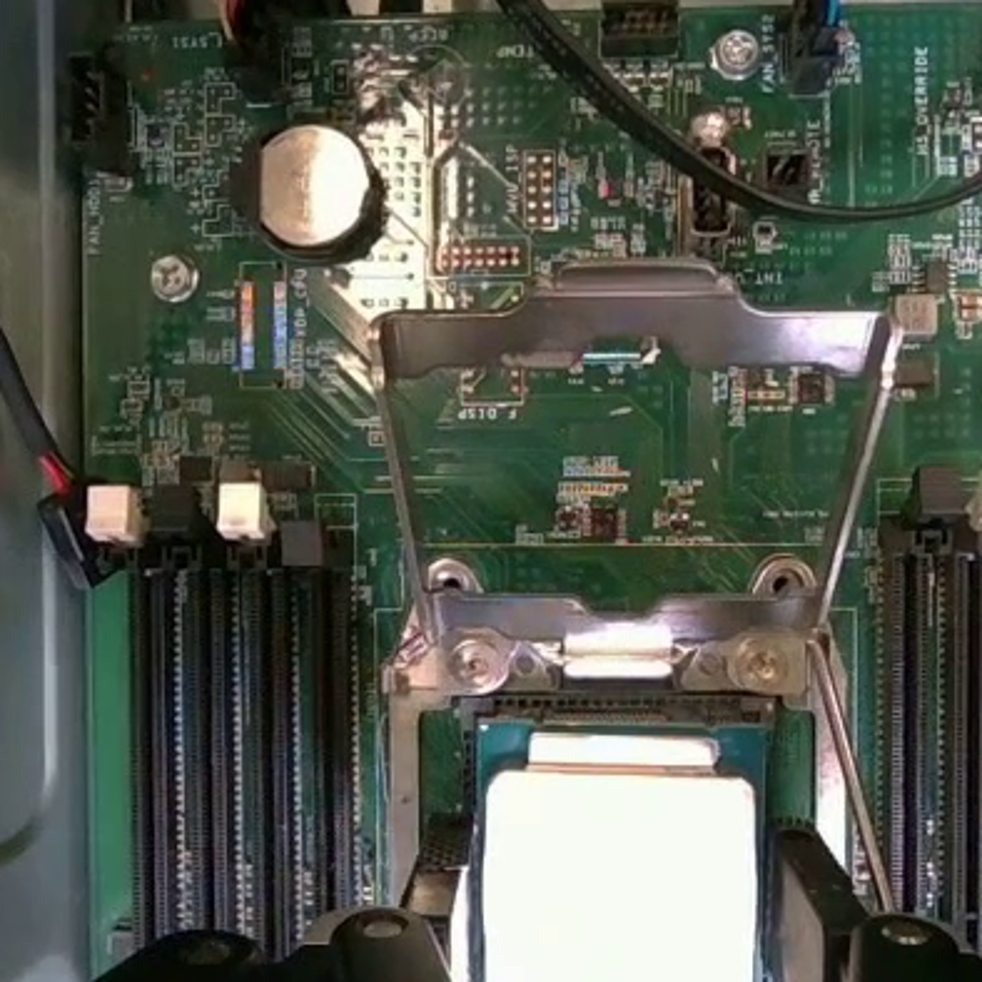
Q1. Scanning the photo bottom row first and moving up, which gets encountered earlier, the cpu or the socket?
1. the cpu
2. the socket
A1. 1

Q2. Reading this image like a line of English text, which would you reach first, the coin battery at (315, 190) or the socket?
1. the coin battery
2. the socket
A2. 1

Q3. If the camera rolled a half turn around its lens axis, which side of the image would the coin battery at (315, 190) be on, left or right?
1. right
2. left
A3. 1

